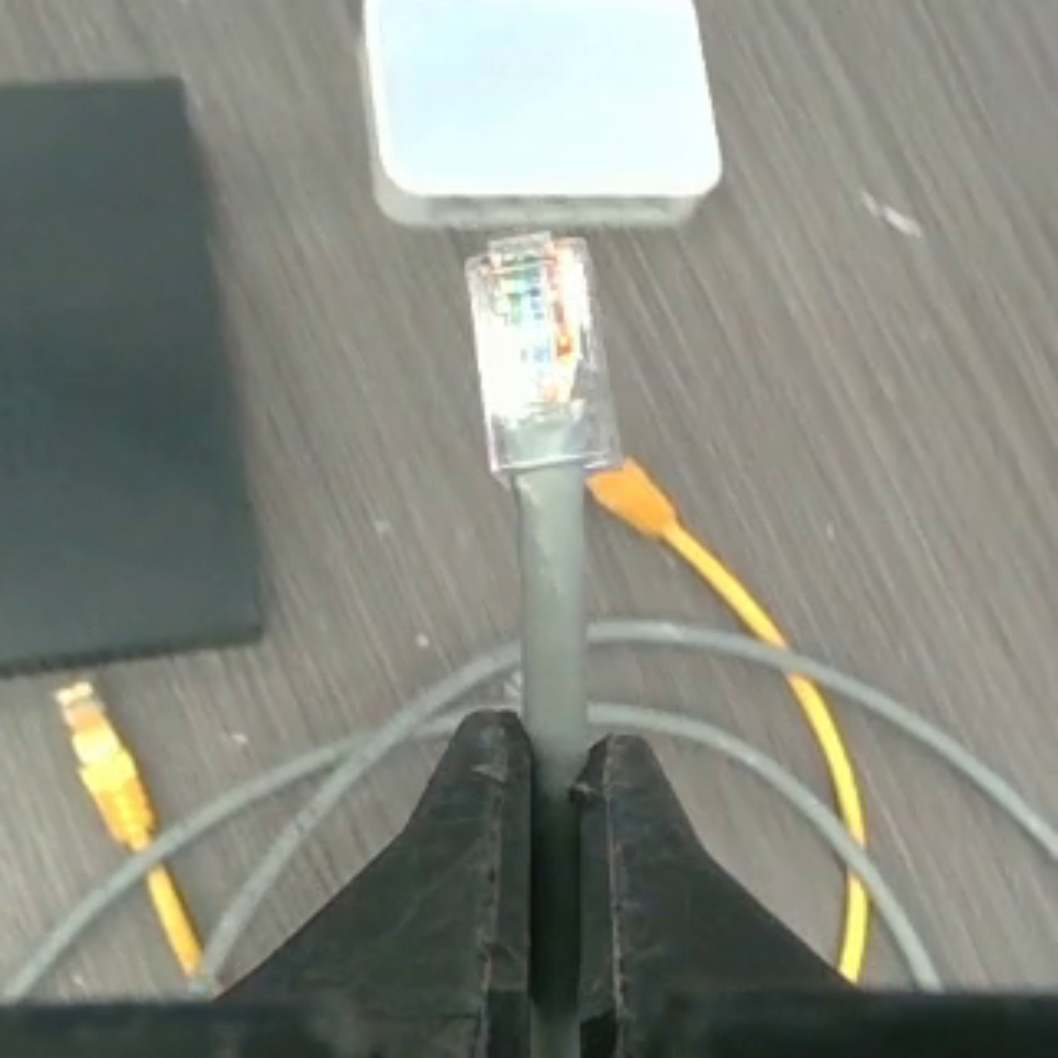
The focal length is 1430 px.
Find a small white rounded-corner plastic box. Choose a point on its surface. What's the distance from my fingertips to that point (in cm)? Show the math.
Where the fingertips would meet: at (563, 764), depth ≈ 14.9 cm
Small white rounded-corner plastic box: at (535, 77), depth ≈ 42.5 cm
Forward = object depth - fingertip depth = 42.5 - 14.9 = 27.6 cm
Right of the fingertips ≈ -1.4 cm
Down from the fingertips ≈ -17.1 cm
Total distance = sqrt(forward^2 + right^2 + down^2) = sqrt(27.6^2 + (-1.4)^2 + (-17.1)^2) = 32.5 cm
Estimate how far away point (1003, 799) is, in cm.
43.1
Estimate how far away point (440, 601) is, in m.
0.405
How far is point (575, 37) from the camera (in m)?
0.431
